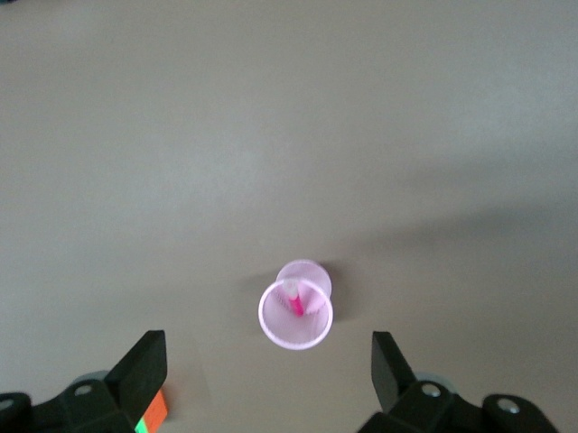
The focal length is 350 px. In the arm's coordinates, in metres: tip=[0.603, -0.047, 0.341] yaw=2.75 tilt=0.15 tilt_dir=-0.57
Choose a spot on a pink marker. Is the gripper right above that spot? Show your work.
Pink marker: pixel (290, 286)
Where the gripper would land: (321, 248)
Gap right in the image ≈ -0.031 m
Gap up in the image ≈ -0.033 m
Image right, in the arm's axes = (cos(yaw), sin(yaw)) = (cos(2.75), sin(2.75)) = (-0.924, 0.382)
Image up, in the arm's axes = (-sin(yaw), cos(yaw)) = (-0.382, -0.924)
Move = gap right × image right + gap up × image up = -0.031 × (-0.924, 0.382) + (-0.033) × (-0.382, -0.924) = (0.041, 0.019) m
New position = tip + move = (0.603, -0.047) + (0.041, 0.019) = (0.644, -0.028) m
Length of the move = √(0.041² + 0.019²) = 0.045 m
Lined up (within 0.02 m)? 0.045 ≥ 0.02, so no
